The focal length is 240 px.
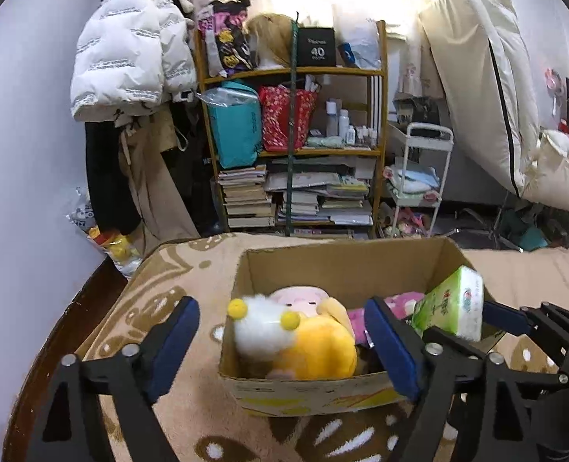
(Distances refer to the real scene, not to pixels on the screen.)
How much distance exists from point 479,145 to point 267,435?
981mm

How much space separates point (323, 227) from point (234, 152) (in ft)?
1.69

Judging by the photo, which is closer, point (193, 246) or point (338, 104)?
point (193, 246)

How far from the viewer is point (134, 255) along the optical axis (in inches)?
35.48

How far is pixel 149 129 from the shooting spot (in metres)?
0.76

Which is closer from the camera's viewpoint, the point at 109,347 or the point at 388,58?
the point at 109,347

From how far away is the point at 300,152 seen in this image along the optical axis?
0.89 m

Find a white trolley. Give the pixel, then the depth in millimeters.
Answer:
[423, 175], 824 millimeters

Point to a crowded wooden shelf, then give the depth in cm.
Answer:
[294,148], 81.4 cm

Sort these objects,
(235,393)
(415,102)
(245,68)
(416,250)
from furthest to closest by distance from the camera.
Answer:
1. (245,68)
2. (415,102)
3. (416,250)
4. (235,393)

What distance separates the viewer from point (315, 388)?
0.13 meters

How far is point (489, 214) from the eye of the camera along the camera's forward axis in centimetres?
117.2

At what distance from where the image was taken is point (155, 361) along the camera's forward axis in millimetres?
63

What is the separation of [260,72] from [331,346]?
87.2 cm

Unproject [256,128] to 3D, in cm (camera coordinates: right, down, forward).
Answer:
(-10.3, -37.8, 82.9)

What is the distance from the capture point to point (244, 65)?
0.75 meters

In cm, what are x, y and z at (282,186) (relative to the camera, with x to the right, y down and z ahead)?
(-0.7, -18.4, 98.1)

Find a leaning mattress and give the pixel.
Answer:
[482, 77]

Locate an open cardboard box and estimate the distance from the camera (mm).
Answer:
(349, 250), 250 mm

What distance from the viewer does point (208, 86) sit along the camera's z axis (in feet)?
2.50

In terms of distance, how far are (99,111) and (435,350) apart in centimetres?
77.1
